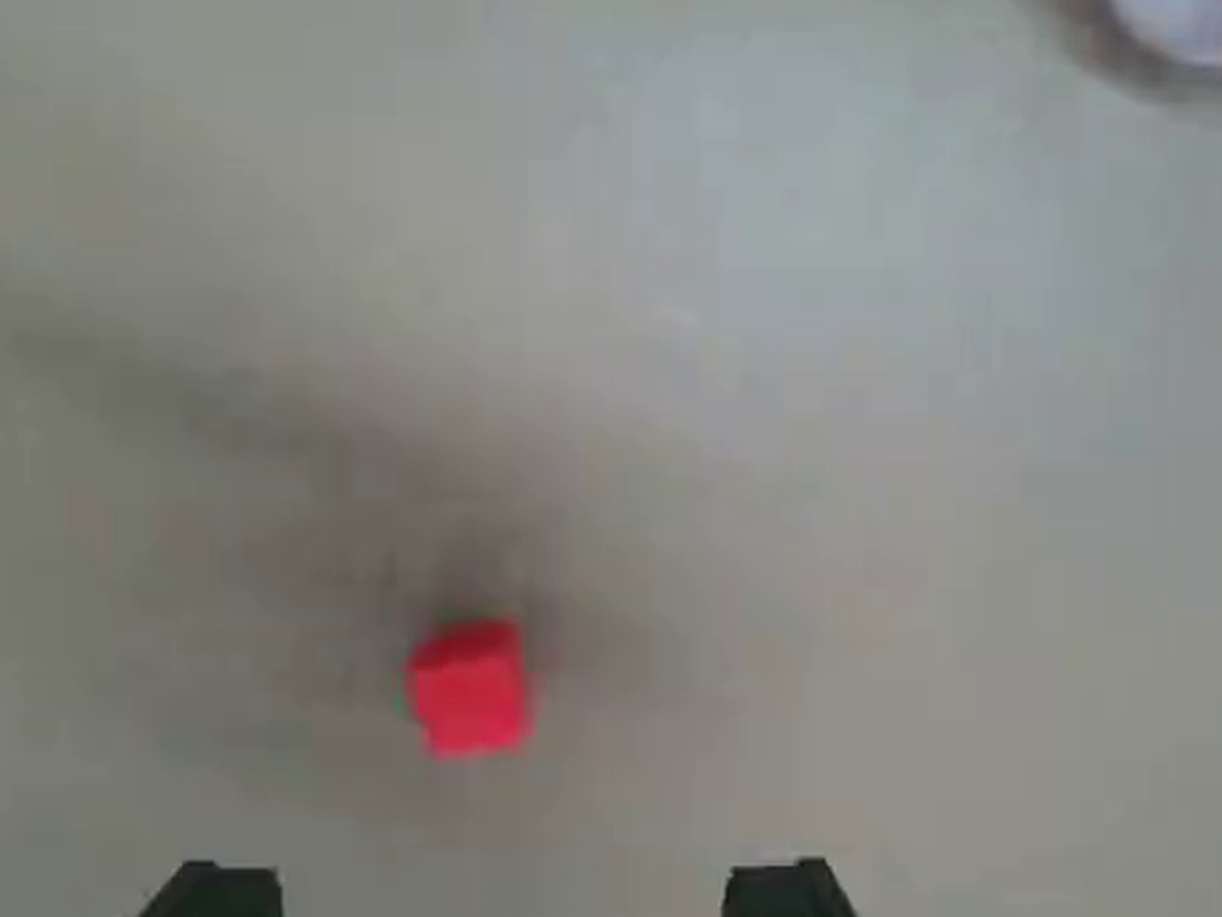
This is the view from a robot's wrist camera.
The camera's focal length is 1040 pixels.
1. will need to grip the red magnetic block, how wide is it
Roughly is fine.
Measured across, the red magnetic block comes to 4 cm.
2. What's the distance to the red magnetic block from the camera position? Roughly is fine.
In camera coordinates, the red magnetic block has a depth of 35 cm.
